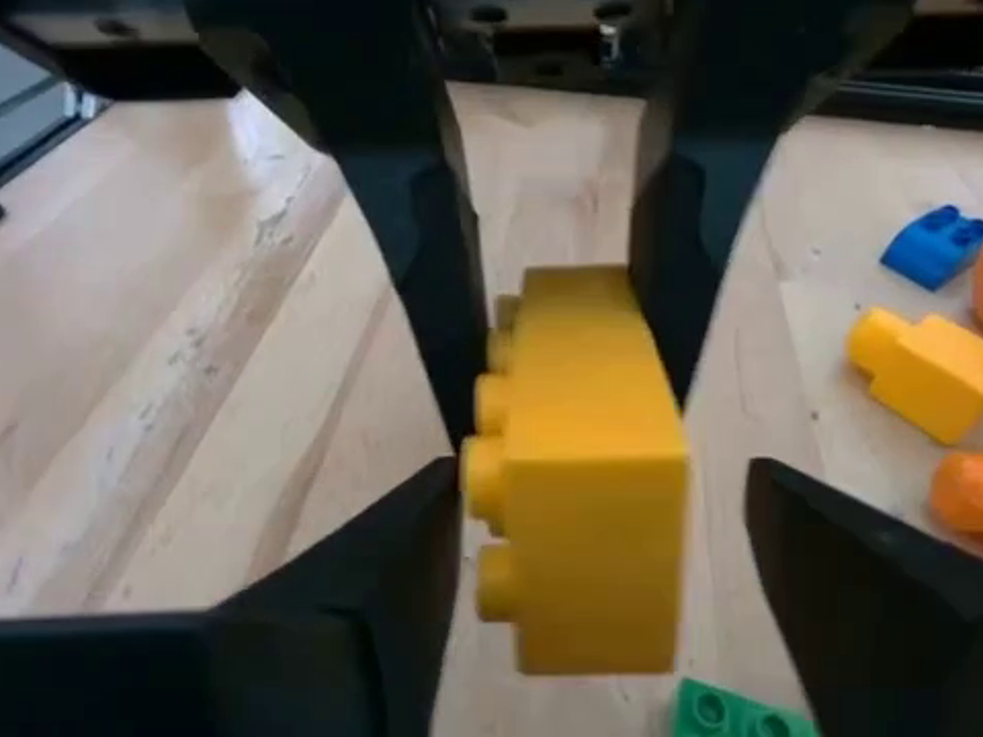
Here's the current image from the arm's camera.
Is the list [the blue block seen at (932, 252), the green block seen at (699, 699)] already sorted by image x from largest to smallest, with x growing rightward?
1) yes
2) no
1) yes

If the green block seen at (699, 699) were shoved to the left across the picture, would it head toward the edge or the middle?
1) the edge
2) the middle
2) the middle

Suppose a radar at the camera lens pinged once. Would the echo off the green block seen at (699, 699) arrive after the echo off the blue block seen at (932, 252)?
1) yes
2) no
2) no

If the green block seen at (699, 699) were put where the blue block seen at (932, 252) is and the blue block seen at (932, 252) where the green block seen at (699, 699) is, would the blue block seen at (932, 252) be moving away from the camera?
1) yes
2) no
2) no

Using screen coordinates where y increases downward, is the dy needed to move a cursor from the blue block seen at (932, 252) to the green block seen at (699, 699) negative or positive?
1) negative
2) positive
2) positive

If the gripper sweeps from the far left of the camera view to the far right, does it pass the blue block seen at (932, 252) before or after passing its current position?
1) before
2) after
2) after

